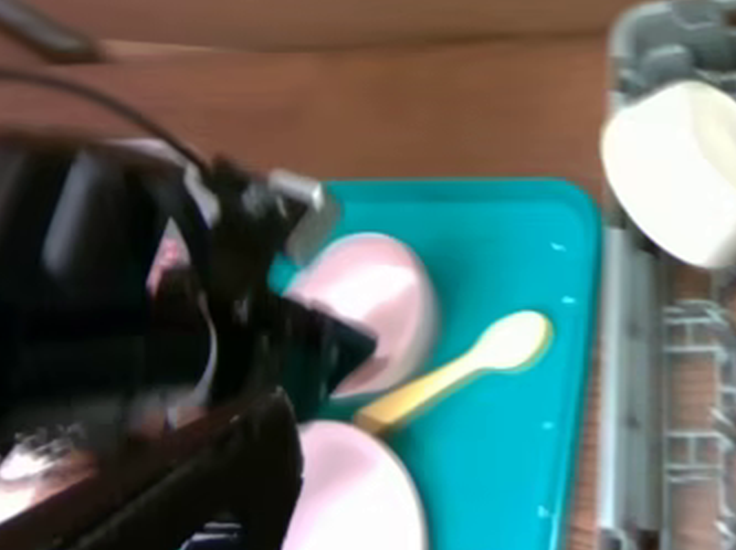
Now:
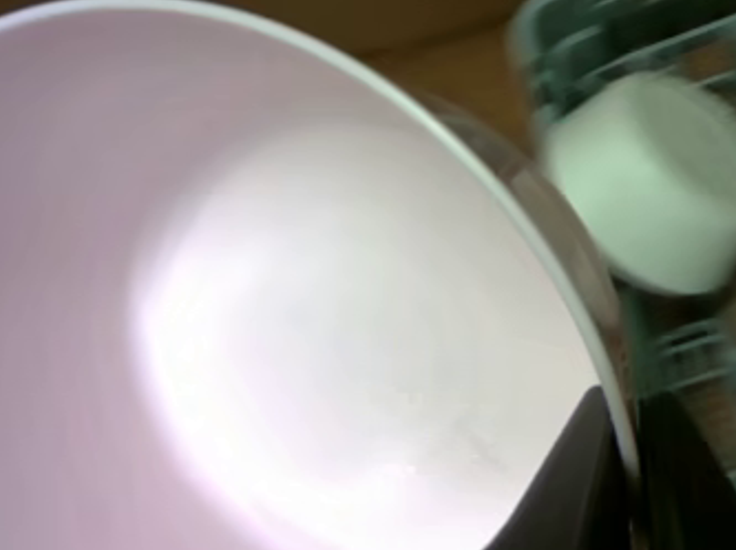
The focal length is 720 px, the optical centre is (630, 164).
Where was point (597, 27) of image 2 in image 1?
[683, 47]
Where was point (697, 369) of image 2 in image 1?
[691, 341]
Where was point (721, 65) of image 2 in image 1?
out of view
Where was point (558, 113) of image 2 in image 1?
[627, 98]
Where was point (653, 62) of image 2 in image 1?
[722, 84]
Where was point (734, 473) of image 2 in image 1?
[693, 434]
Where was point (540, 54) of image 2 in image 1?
[630, 55]
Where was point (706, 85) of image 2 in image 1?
out of view
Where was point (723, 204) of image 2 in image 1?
out of view
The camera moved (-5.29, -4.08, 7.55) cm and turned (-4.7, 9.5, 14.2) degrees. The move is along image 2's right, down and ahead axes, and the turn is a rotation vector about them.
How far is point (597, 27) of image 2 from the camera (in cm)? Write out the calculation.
Match in image 1: (683, 47)
Lens distortion: small
With the camera's turn undone = (683, 47) rotated by (4.7, -9.5, -14.2) degrees = (526, -10)
Parallax in x = 526 - 597 = -71 px
Pixels from centre = 526 - 630 = -104 px
Depth = (focal length · move right - pixels from centre · move ahead) / parallax = (720 · (-5.29) - (-104) · 7.55) / (-71) = (-3808.8 - (-785.2)) / (-71) = -3023.6 / (-71) = 42.6 cm
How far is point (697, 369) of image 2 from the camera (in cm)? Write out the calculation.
Match in image 1: (691, 341)
Lens distortion: small
With the camera's turn undone = (691, 341) rotated by (4.7, -9.5, -14.2) degrees = (606, 274)
Parallax in y = 274 - 369 = -95 px
Pixels from centre = 274 - 164 = 110 px
Depth = (focal length · move down - pixels from centre · move ahead) / parallax = (720 · (-4.08) - 110 · 7.55) / (-95) = (-2937.6 - 830.5) / (-95) = -3768.1 / (-95) = 39.7 cm
